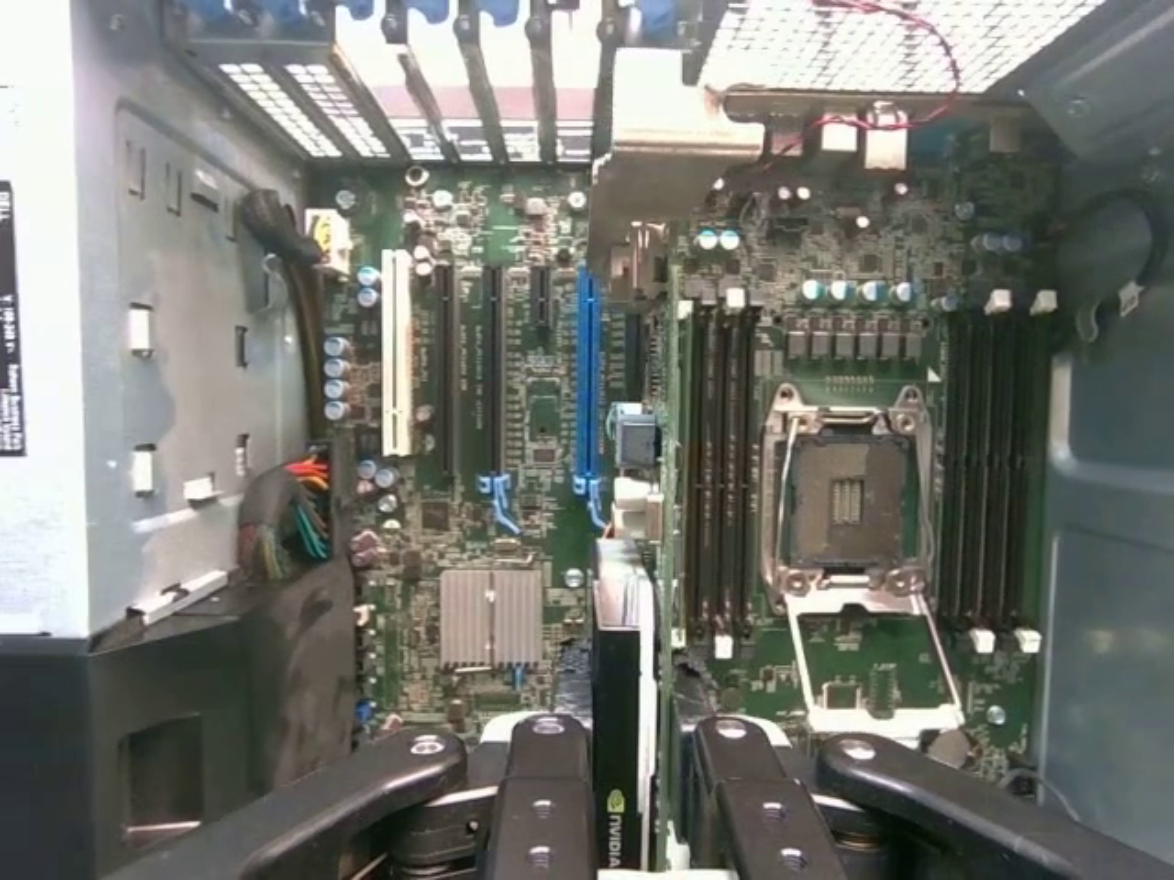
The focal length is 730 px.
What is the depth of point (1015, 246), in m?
0.311
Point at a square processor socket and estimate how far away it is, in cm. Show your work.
Position in the image: (846, 517)
Opposite edges: (844, 566), (851, 434)
Span in pixels = sqrt((851 - 844)^2 + (566 - 434)^2) = 132 px
Real span ≈ 5.9 cm
Depth = focal length * real span / span in pixels = 730 * 5.9 / 132 = 32.6 cm
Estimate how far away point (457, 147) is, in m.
0.291
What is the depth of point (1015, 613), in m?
0.321
